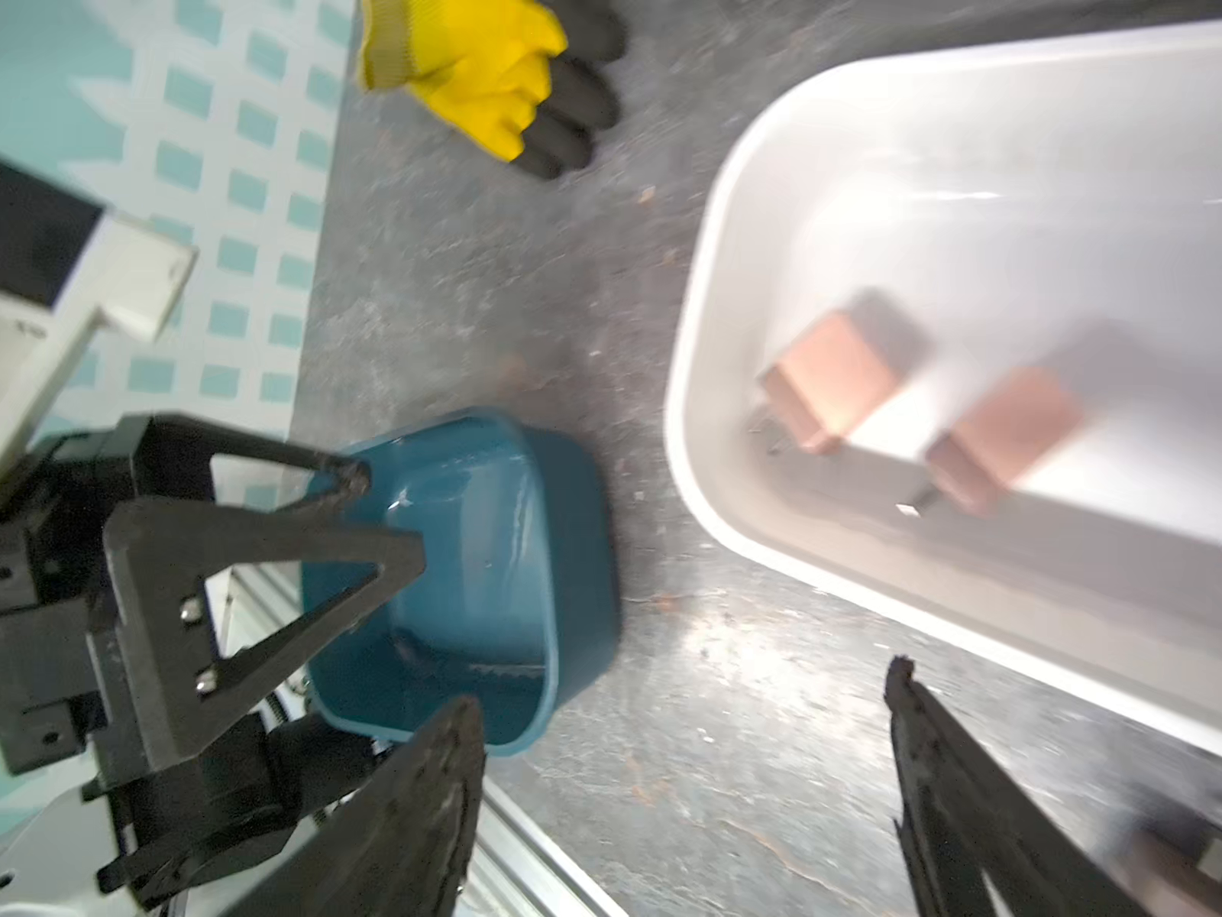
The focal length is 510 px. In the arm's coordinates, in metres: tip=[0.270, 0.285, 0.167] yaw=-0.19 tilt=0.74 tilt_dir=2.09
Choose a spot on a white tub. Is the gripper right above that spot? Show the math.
White tub: pixel (1138, 212)
Where the gripper would land: (863, 595)
Error right in the image ≈ 0.099 m
Error up in the image ≈ 0.139 m
Image right, in the arm's axes = (cos(yaw), sin(yaw)) = (cos(-0.19), sin(-0.19)) = (0.982, -0.189)
Image up, in the arm's axes = (-sin(yaw), cos(yaw)) = (0.189, 0.982)
Move = error right × image right + error up × image up = 0.099 × (0.982, -0.189) + 0.139 × (0.189, 0.982) = (0.123, 0.118) m
New position = tip + move = (0.270, 0.285) + (0.123, 0.118) = (0.393, 0.403) m
Distance to move = √(0.123² + 0.118²) = 0.170 m
Lined up (within 0.02 m)? 0.170 ≥ 0.02, so no
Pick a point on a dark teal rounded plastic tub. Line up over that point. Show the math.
Dark teal rounded plastic tub: pixel (502, 628)
Where the gripper would land: (863, 595)
Error right in the image ≈ -0.239 m
Error up in the image ≈ -0.046 m
Image right, in the arm's axes = (cos(yaw), sin(yaw)) = (cos(-0.19), sin(-0.19)) = (0.982, -0.189)
Image up, in the arm's axes = (-sin(yaw), cos(yaw)) = (0.189, 0.982)
Move = error right × image right + error up × image up = -0.239 × (0.982, -0.189) + (-0.046) × (0.189, 0.982) = (-0.243, 0.000) m
New position = tip + move = (0.270, 0.285) + (-0.243, 0.000) = (0.027, 0.285) m
Distance to move = √((-0.243)² + 0.000²) = 0.243 m
Lined up before moving (within 0.02 m)? 0.243 ≥ 0.02, so no
